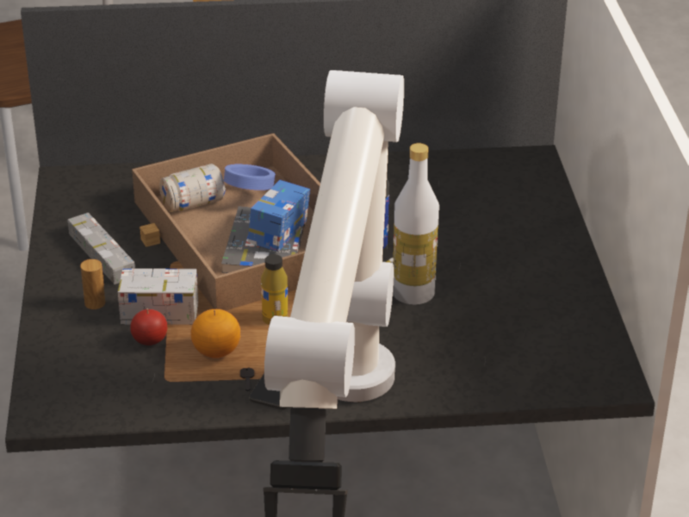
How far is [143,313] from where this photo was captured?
2.678 metres

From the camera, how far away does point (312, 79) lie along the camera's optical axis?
3.210 metres

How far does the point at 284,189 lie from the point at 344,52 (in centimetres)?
40.1

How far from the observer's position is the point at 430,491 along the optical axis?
342.3 centimetres

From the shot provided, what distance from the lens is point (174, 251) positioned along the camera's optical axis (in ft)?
9.546

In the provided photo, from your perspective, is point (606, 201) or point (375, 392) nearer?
point (375, 392)

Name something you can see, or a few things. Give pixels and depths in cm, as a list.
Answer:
- cylinder [93, 283]: 274.9 cm
- box [100, 246]: 288.0 cm

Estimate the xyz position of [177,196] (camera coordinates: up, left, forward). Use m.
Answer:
(0.117, 0.316, 2.987)

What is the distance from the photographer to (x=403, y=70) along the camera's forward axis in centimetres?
321.7

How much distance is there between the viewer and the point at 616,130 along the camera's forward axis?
9.022 feet

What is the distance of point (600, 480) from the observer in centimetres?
298.9

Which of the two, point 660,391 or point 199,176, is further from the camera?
point 199,176

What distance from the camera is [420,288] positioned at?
109.46 inches

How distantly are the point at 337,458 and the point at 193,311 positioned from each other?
88.9cm

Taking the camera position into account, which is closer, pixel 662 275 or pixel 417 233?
pixel 662 275

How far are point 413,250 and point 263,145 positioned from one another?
531mm

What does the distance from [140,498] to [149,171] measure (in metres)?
0.780

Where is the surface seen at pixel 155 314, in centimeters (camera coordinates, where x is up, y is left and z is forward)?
(-9.6, 32.1, 267.6)
